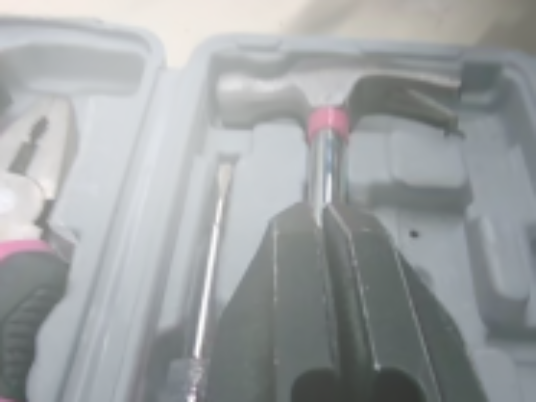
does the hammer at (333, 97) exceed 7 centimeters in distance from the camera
yes
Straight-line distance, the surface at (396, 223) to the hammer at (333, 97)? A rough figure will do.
4 centimeters
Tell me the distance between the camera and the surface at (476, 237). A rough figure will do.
13 centimeters
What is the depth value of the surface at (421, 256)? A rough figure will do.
13 centimeters
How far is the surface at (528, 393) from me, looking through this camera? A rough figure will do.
11 centimeters
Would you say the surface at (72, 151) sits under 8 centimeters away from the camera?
no
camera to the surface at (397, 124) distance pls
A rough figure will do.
16 centimeters
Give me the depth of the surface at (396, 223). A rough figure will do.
14 centimeters
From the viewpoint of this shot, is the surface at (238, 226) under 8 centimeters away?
no
